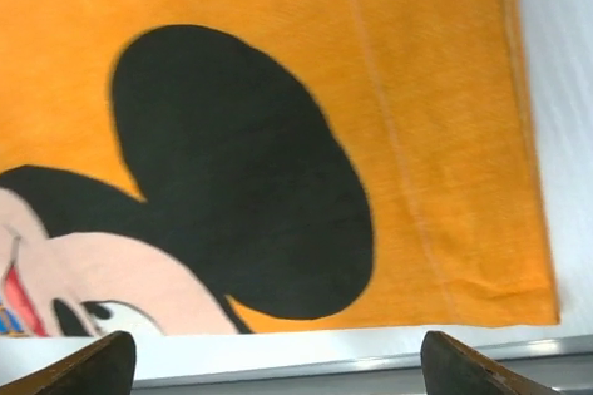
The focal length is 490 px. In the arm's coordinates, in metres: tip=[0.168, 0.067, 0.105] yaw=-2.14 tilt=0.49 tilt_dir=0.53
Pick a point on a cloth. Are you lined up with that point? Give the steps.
Cloth: pixel (237, 148)
Where the gripper would land: (372, 197)
Error right in the image: about -0.067 m
Error up in the image: about 0.010 m
Image right, in the arm's axes = (cos(yaw), sin(yaw)) = (cos(-2.14), sin(-2.14)) = (-0.539, -0.842)
Image up, in the arm's axes = (-sin(yaw), cos(yaw)) = (0.842, -0.539)
Move = error right * image right + error up * image up = -0.067 * (-0.539, -0.842) + 0.010 * (0.842, -0.539) = (0.045, 0.051) m
Target = tip + move = (0.168, 0.067) + (0.045, 0.051) = (0.213, 0.118) m
Distance to move = sqrt(0.045^2 + 0.051^2) = 0.068 m
Lined up (within 0.02 m)? 0.068 >= 0.02, so no
